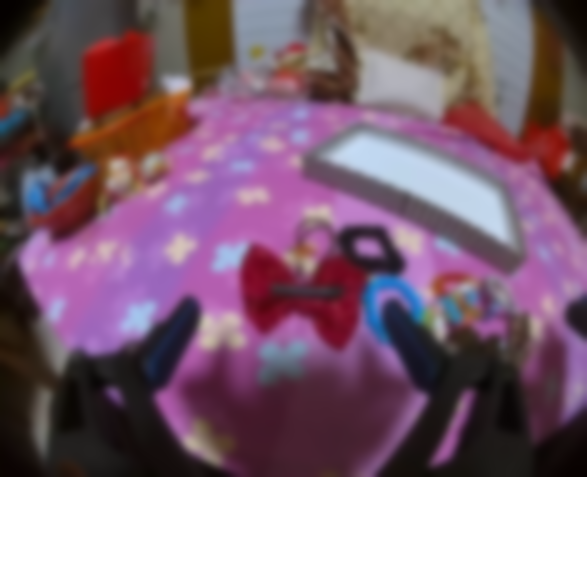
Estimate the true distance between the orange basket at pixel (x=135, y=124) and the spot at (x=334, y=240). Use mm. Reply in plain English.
It's about 427 mm.
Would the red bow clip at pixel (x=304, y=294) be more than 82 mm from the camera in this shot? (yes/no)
Yes.
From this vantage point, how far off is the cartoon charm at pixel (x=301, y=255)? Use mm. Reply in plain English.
Somewhere near 211 mm.
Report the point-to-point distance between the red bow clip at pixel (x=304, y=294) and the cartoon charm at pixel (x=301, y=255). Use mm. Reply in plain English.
About 53 mm.
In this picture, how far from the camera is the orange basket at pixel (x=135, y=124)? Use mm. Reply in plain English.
That's 324 mm.
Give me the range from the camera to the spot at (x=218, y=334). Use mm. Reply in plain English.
It's roughly 163 mm from the lens.
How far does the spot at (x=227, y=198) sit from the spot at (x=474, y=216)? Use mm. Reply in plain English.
Roughly 361 mm.
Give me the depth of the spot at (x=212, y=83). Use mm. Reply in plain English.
The spot at (x=212, y=83) sits about 871 mm away.
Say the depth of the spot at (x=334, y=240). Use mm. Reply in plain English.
Somewhere near 231 mm.
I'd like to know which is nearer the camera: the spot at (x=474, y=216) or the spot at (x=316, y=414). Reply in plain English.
That would be the spot at (x=316, y=414).
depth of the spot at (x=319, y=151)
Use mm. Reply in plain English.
Depth: 322 mm.
